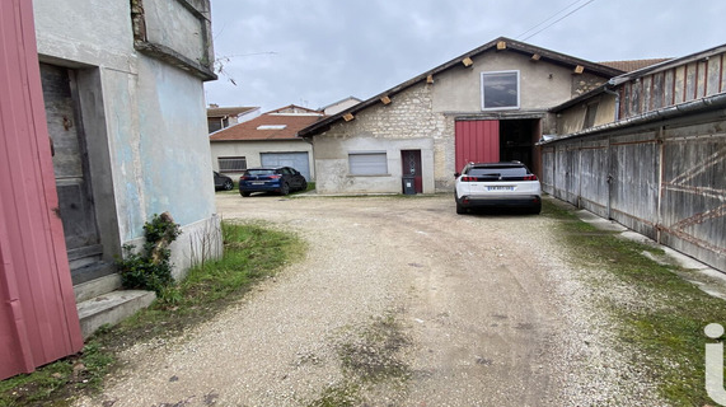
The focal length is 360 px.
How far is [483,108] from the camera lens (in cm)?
1496

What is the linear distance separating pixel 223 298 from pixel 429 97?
13.2 meters

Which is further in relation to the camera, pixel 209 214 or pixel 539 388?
pixel 209 214

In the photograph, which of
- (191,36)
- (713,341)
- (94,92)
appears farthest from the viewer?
(191,36)

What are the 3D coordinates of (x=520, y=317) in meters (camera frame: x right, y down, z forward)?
(1.57, 1.11, 3.44)

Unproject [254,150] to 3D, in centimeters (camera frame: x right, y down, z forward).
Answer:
(-678, -348, 2352)

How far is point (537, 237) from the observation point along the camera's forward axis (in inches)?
256

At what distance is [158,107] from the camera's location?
14.6 feet

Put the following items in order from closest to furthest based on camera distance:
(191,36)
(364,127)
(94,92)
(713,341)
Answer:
(713,341) → (94,92) → (191,36) → (364,127)

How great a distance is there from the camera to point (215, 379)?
9.04ft

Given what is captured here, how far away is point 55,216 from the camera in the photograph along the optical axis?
305 cm

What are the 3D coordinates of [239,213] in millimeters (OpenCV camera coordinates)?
(-3834, 250, 11799)

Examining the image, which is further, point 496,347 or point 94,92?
point 94,92

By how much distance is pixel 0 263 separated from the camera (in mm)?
2768

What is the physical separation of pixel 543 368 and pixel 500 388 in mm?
449

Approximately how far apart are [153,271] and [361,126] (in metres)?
12.9

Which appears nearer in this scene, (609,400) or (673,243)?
(609,400)

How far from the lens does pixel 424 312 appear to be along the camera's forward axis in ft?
12.0

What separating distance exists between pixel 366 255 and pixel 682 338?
404 cm

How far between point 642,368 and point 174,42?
19.5 ft

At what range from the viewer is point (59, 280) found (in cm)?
306

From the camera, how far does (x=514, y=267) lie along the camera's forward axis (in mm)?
4913

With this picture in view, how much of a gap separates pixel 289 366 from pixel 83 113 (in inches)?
130
